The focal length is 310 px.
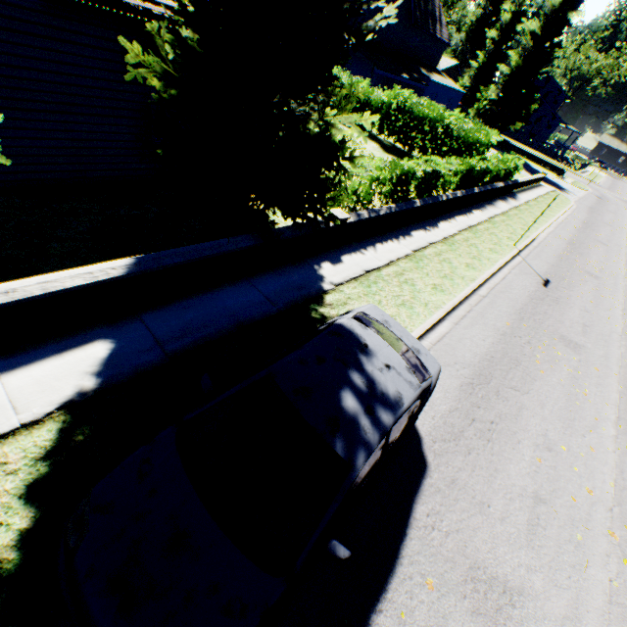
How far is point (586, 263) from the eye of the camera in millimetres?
15734

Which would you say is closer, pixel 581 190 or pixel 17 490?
pixel 17 490

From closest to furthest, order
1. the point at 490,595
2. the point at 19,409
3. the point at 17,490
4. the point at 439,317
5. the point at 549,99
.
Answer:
the point at 17,490
the point at 19,409
the point at 490,595
the point at 439,317
the point at 549,99

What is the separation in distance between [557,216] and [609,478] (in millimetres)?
20910

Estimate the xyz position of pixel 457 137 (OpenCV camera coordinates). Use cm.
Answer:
(820, -1004, 1791)

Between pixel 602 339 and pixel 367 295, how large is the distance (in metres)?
8.53

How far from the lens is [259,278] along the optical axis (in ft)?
22.2

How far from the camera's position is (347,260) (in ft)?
27.8

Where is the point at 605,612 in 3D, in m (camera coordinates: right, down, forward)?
(3.97, 4.06, 4.26)

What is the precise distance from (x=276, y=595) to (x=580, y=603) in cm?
455

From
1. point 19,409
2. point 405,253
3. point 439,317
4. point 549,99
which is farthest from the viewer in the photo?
point 549,99

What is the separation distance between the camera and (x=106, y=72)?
6.25 meters

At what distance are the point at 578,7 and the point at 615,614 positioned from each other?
5115 cm

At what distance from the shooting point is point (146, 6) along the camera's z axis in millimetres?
5883

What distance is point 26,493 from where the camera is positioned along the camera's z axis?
321 centimetres

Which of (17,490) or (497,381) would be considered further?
(497,381)

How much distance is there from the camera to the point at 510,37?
47.8m

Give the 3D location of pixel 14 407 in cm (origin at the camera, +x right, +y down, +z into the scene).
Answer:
(-354, 111, 371)

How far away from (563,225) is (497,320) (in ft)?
54.4

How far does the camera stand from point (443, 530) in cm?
436

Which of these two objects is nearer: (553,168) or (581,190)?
(581,190)

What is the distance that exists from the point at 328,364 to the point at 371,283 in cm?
482

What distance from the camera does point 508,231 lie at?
590 inches
